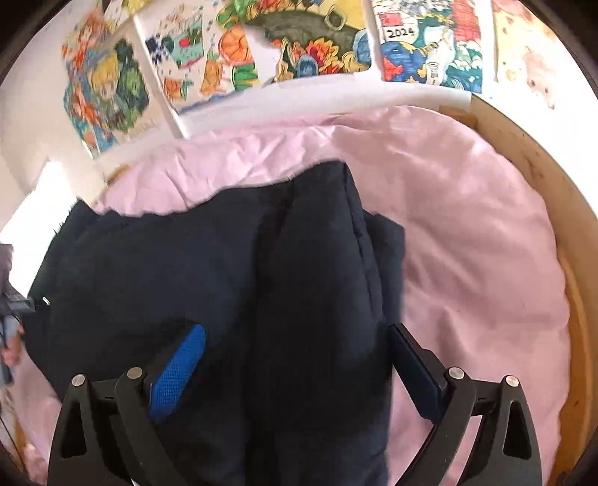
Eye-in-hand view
Depth to the point at [435, 117], please. -> 10.6 inches
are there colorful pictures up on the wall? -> yes, there's a row of colorful pictures along the top.
How far does the camera sit from the dark navy jacket located at [232, 269]? -> 5.7 inches
Work out whether the point at [269, 288] or the point at [327, 315] is the more distant one. -> The point at [269, 288]
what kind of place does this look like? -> it looks like a bedroom, with a wooden-framed bed against a wall.
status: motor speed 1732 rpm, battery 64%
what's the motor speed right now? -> 1732 rpm
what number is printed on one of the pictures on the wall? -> 2024
